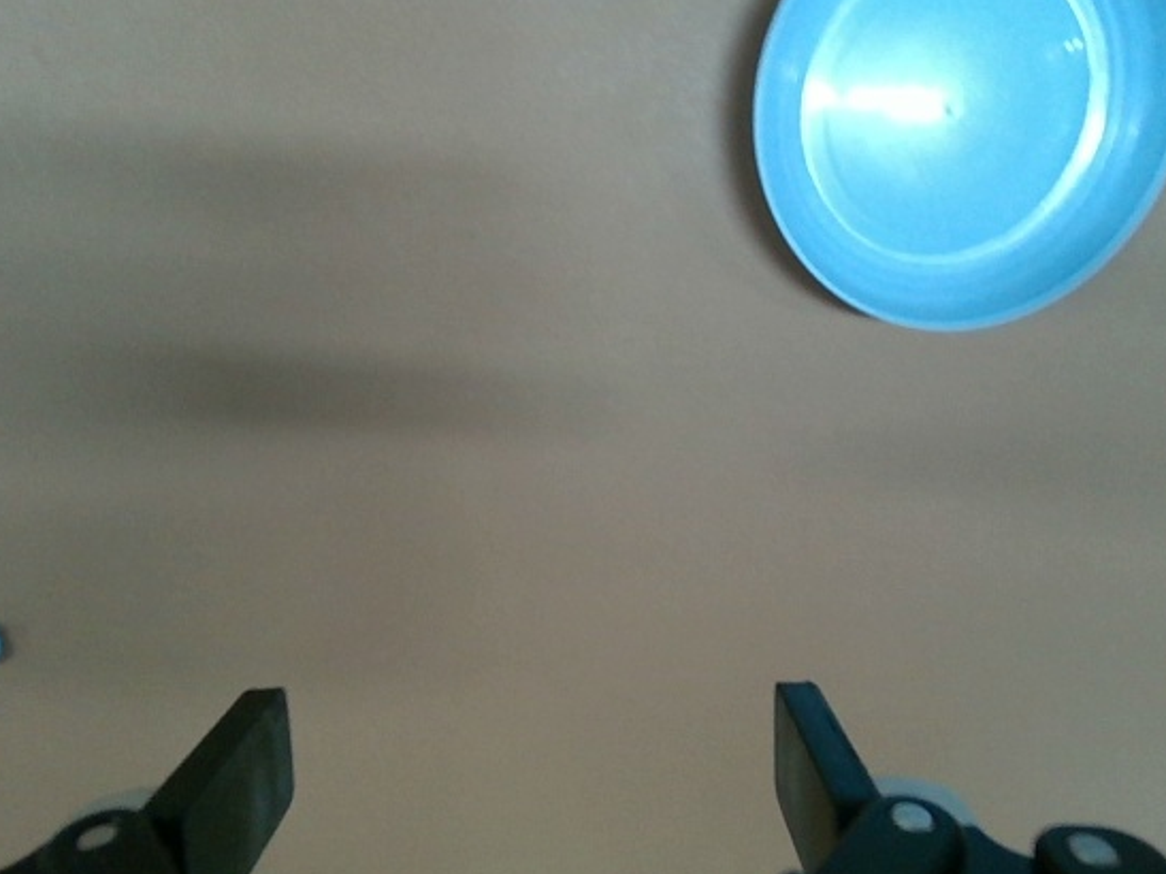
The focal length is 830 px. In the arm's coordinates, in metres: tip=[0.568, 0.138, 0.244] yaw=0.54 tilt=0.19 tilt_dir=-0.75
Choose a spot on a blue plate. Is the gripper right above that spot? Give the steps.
Blue plate: at (975, 88)
Going straight down, the gripper lands at: (532, 366)
Error right in the image ≈ 0.205 m
Error up in the image ≈ 0.126 m
Image right, in the arm's axes = (cos(yaw), sin(yaw)) = (cos(0.54), sin(0.54)) = (0.858, 0.514)
Image up, in the arm's axes = (-sin(yaw), cos(yaw)) = (-0.514, 0.858)
Move = error right * image right + error up * image up = 0.205 * (0.858, 0.514) + 0.126 * (-0.514, 0.858) = (0.111, 0.213) m
Target = tip + move = (0.568, 0.138) + (0.111, 0.213) = (0.679, 0.351) m
Distance to move = sqrt(0.111^2 + 0.213^2) = 0.240 m
Lined up (within 0.02 m)? 0.240 >= 0.02, so no
